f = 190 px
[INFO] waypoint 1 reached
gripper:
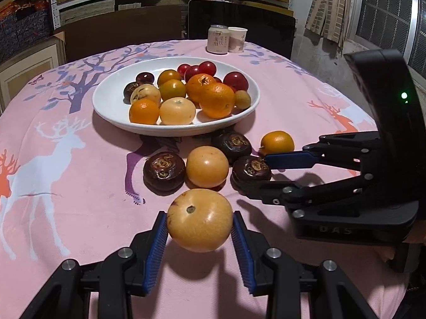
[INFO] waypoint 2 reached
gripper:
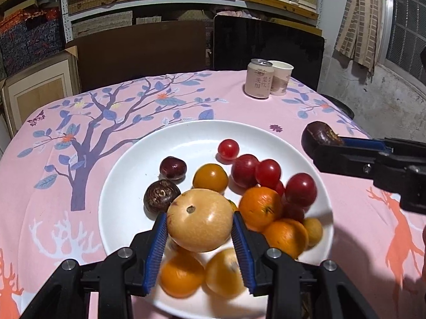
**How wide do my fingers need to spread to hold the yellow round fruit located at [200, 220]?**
3.9 centimetres.

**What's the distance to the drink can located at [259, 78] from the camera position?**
39.7 centimetres.

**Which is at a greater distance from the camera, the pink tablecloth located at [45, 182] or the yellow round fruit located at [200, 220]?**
The pink tablecloth.

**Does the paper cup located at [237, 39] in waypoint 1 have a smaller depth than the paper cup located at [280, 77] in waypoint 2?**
No.

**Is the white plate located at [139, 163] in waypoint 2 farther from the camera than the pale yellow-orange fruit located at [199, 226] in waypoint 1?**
Yes.

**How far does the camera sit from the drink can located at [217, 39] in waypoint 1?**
47.2 centimetres.

